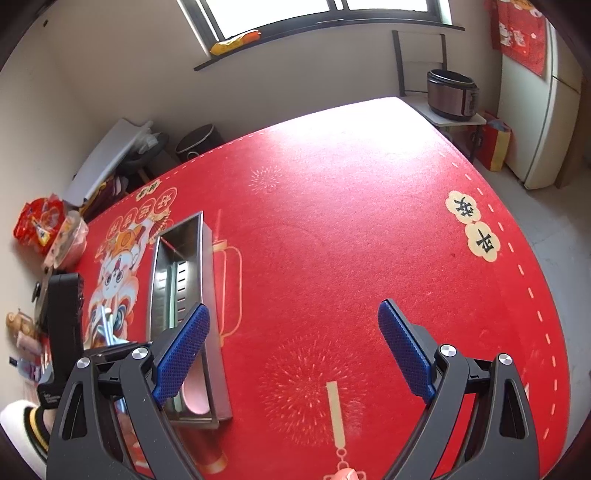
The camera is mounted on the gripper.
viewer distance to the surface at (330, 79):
95cm
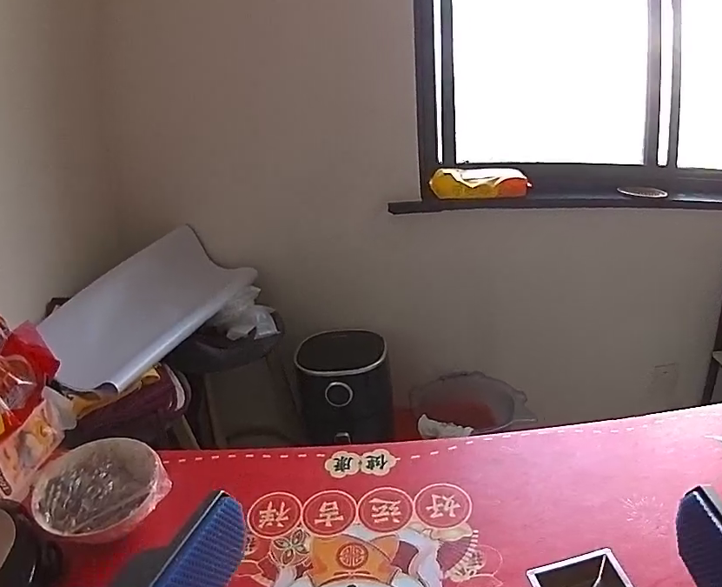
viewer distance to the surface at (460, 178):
134cm
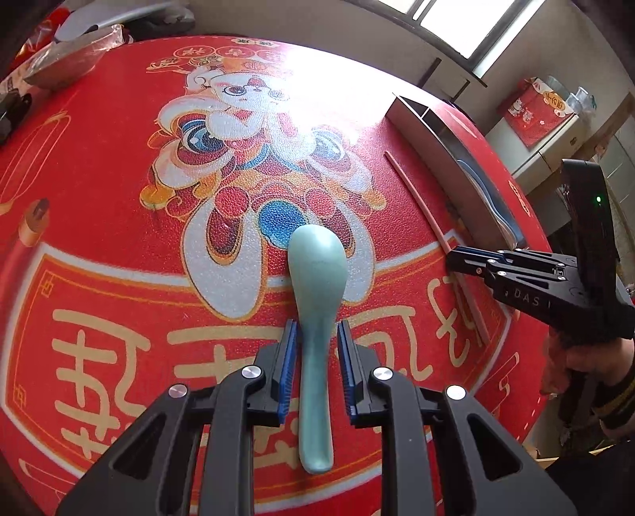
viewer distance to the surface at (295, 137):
21cm
